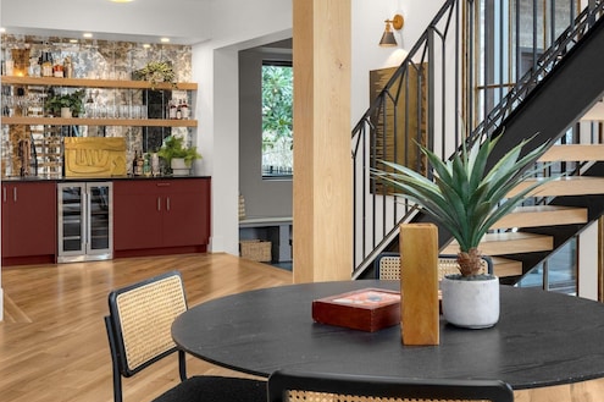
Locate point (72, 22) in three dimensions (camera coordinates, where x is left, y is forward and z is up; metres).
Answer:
(2.52, 8.80, 1.95)

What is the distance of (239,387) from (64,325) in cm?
361

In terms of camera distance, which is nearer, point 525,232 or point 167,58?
point 525,232

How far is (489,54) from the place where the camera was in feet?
17.9

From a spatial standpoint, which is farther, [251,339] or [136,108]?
[136,108]

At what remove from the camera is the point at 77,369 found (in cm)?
461

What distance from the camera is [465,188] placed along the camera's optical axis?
2.08m

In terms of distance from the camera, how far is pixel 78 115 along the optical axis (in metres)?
9.44

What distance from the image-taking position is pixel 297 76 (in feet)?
12.1

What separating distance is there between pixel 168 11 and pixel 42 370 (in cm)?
569

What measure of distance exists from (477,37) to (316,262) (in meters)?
2.71

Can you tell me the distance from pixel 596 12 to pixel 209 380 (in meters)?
2.34

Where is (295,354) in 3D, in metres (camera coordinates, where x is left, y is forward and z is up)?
(0.01, 1.97, -0.37)

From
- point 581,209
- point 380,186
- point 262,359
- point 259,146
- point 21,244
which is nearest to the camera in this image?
point 262,359

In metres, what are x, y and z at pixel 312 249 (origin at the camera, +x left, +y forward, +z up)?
(-0.05, 3.64, -0.22)

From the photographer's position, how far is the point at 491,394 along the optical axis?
148 centimetres

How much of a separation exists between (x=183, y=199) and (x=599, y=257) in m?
5.62

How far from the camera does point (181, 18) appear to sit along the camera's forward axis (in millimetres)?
9396

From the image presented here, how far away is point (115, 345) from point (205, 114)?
7571 millimetres

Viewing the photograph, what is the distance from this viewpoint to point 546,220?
4188 mm

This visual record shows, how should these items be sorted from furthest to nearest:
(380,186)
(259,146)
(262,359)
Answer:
1. (259,146)
2. (380,186)
3. (262,359)

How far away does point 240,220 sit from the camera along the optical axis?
1070cm

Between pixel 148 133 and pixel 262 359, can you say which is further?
pixel 148 133
